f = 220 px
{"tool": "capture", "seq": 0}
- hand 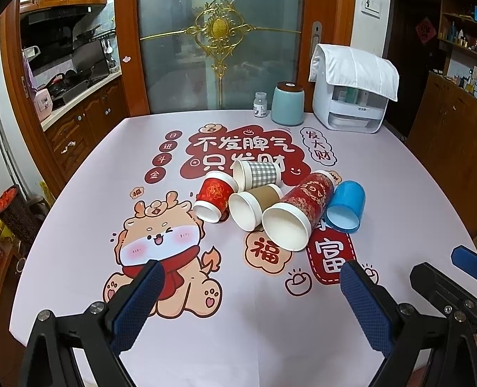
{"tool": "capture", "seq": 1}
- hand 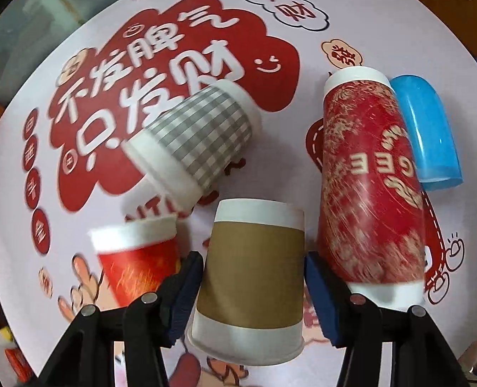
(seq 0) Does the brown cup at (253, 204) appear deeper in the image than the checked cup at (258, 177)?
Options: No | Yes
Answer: No
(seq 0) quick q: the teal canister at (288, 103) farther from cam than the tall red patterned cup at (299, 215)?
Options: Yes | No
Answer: Yes
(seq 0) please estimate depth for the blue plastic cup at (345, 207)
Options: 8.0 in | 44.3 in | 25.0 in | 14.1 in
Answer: 14.1 in
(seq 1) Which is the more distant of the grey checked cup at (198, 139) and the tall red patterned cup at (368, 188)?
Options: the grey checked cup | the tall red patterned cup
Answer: the grey checked cup
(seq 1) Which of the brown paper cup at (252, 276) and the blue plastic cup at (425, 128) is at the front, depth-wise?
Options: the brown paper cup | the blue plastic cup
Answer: the brown paper cup
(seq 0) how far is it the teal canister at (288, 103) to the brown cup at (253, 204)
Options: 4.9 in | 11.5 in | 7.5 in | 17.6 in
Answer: 17.6 in
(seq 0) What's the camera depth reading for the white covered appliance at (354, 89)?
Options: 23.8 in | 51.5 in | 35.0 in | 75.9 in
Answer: 23.8 in
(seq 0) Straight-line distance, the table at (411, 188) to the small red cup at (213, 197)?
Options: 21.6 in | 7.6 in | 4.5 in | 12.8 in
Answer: 21.6 in
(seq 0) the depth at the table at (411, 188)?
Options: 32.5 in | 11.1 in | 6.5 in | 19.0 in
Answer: 19.0 in
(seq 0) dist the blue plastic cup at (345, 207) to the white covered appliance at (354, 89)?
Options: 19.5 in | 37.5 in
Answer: 19.5 in
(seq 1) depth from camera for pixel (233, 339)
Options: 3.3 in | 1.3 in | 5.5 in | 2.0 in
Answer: 3.3 in
